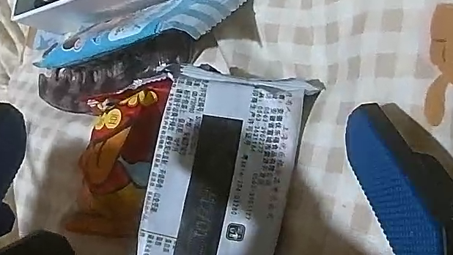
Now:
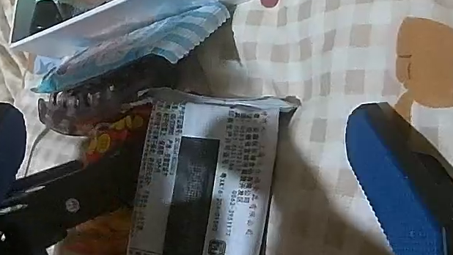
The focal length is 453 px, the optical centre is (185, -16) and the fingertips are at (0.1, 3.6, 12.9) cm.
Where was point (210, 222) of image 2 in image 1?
[229, 205]
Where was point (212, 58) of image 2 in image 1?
[231, 38]
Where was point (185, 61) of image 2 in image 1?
[206, 38]
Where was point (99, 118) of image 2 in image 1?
[108, 93]
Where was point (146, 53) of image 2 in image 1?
[164, 29]
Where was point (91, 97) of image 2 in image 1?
[97, 74]
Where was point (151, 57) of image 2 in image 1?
[169, 33]
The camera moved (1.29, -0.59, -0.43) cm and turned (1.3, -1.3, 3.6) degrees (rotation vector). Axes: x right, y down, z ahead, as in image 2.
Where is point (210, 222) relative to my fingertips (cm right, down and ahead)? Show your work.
In image 1: (229, 205)
Lens distortion: large, but it mostly cancels out here
Without the rotation = (229, 205) rotated by (-1.3, 1.3, -3.6) degrees = (254, 215)
Shift in x = 254 - 210 = 44 px
Pixels from centre = 254 - 185 = 69 px
Depth = (focal length · move right - pixels from centre · move ahead) / shift = (453 · 1.29 - 69 · (-0.43)) / 44 = (584.37 - (-29.67)) / 44 = 614.04 / 44 = 14.0 cm
Right of the camera ≈ 0.9 cm
Down from the camera ≈ 8.2 cm
From the fingertips = (right, down, depth) - fingertips = (0.9, 8.2, 14.0) - (0.1, 3.6, 12.9) = (0.8, 4.6, 1.1) cm
Between the fingers? no
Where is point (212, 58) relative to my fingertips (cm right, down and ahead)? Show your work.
In image 1: (231, 38)
Lens distortion: small
Without the rotation = (231, 38) rotated by (-1.3, 1.3, -3.6) degrees = (245, 45)
Shift in x = 245 - 212 = 33 px
Pixels from centre = 245 - 185 = 60 px
Depth = (focal length · move right - pixels from centre · move ahead) / shift = (453 · 1.29 - 60 · (-0.43)) / 33 = (584.37 - (-25.8)) / 33 = 610.17 / 33 = 18.5 cm
Right of the camera = (x - centre x) · depth / focal length = (212 - 185) · 18.5 / 453 = 1.1 cm
Down from the camera = (y - centre y) · depth / focal length = (58 - (-16)) · 18.5 / 453 = 3.0 cm
From the fingertips = (right, down, depth) - fingertips = (1.1, 3.0, 18.5) - (0.1, 3.6, 12.9) = (1.0, -0.6, 5.6) cm
Between the fingers? no
